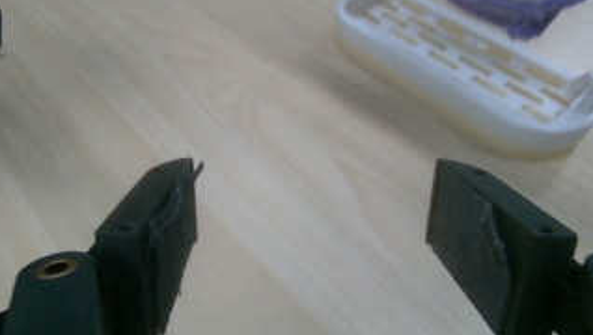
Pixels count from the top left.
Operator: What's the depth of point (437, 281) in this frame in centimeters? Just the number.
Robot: 18.7
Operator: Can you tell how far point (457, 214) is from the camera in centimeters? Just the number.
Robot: 9.0
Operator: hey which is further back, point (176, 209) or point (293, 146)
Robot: point (293, 146)
